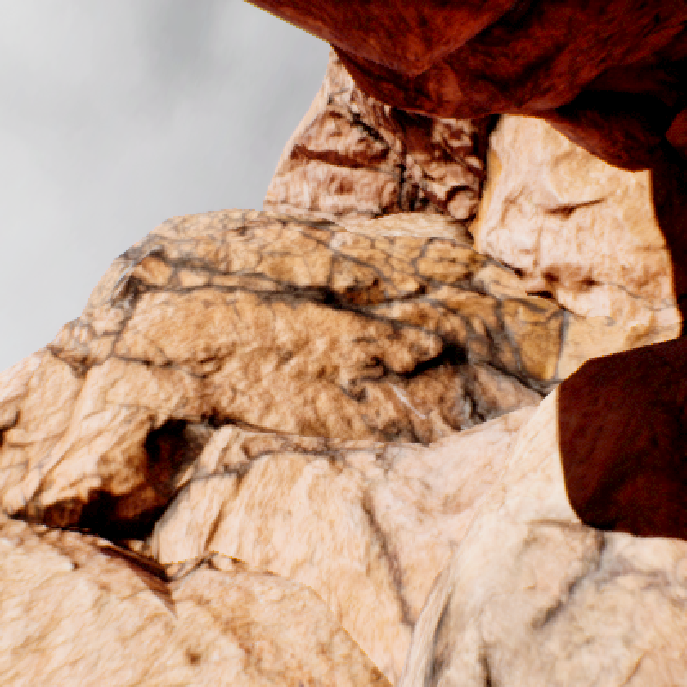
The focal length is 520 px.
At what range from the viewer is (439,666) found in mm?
4157

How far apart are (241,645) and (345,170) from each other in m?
33.0

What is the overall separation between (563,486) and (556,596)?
34.0 inches

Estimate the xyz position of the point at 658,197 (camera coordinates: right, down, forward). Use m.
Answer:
(10.64, -4.99, 17.49)

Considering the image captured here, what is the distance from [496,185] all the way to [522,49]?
19480 mm

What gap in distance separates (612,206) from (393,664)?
53.0 ft

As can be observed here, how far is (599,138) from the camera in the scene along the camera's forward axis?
986 cm

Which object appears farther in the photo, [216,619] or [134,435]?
[134,435]

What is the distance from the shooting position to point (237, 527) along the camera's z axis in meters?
13.1

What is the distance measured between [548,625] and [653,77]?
8.79 m

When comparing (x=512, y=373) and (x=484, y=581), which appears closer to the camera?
(x=484, y=581)

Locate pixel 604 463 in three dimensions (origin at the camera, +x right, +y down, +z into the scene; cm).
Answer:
(208, 95, 426)

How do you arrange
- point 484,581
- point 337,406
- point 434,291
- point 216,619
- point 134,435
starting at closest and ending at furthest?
point 484,581 < point 216,619 < point 134,435 < point 337,406 < point 434,291

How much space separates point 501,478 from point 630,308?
51.1 feet

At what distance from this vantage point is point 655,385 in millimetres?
4365

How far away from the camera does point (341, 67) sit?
32598 mm

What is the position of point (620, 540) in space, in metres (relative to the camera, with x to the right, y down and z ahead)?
(1.97, 1.39, 3.83)

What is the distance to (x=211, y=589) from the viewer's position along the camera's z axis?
1122 centimetres

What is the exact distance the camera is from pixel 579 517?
4.21 metres

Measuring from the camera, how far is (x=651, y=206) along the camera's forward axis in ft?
57.6

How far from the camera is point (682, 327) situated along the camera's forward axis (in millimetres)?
17030

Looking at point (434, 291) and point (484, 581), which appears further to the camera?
point (434, 291)

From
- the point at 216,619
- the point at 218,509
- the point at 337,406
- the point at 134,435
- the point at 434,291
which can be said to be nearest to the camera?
the point at 216,619
